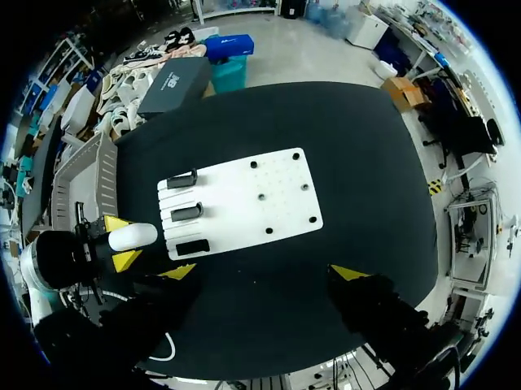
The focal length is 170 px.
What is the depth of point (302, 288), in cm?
29.5
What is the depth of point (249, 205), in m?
0.301
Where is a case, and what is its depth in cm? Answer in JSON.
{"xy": [133, 236], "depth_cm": 12.1}
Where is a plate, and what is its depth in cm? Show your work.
Position in the image: (245, 199)
Edges: (228, 162), (248, 246)
Size in the image = sqrt((248 - 228)**2 + (246 - 162)**2) = 86 px
Real size ~ 15.9 cm
Distance from the camera = focal length * real size / size in the image = 170 * 15.9 / 86 = 31.4 cm
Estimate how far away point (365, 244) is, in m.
0.307
